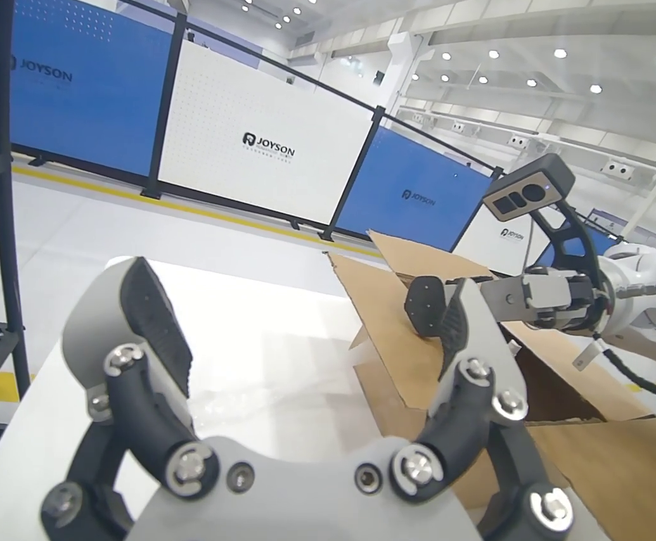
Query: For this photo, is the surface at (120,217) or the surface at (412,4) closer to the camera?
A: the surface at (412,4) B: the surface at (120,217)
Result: B
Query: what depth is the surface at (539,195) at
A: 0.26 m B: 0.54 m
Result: A
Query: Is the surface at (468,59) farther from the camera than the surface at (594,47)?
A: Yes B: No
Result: A
